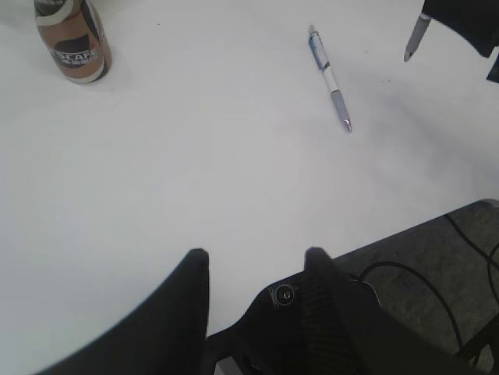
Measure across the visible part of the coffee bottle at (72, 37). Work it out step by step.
True size ~ 5.2 cm
Edges: (47, 46), (102, 28)
Size in the image = sqrt((102 - 47)**2 + (46 - 28)**2) = 58 px
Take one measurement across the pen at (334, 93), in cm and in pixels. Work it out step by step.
True size ~ 14.5 cm
Edges: (309, 29), (350, 132)
Size in the image = sqrt((350 - 309)**2 + (132 - 29)**2) = 111 px
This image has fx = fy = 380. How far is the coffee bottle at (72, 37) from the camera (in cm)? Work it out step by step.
Distance = focal length * true size / size in the image = 380 * 5.2 / 58 = 34.1 cm
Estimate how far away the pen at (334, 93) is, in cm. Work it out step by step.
Distance = focal length * true size / size in the image = 380 * 14.5 / 111 = 49.6 cm
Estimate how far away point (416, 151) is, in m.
0.485
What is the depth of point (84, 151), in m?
0.408
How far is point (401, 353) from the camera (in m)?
0.066
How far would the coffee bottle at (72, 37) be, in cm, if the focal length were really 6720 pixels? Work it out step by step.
Distance = focal length * true size / size in the image = 6720 * 5.2 / 58 = 602.5 cm
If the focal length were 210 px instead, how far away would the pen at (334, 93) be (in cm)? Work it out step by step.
Distance = focal length * true size / size in the image = 210 * 14.5 / 111 = 27.4 cm
